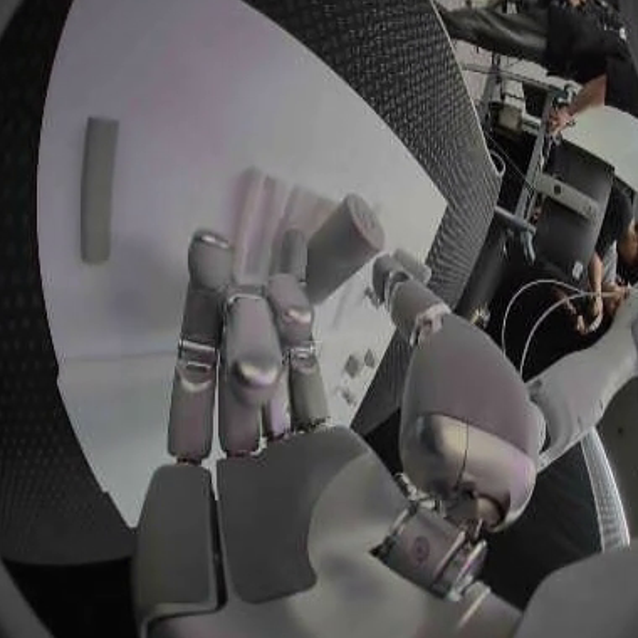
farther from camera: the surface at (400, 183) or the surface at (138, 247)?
the surface at (400, 183)
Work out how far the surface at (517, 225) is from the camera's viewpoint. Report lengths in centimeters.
about 75.9 cm
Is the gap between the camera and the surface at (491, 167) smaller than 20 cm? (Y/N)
N
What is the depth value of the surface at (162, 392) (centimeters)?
about 13.6 cm
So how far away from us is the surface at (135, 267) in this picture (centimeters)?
about 9.4 cm
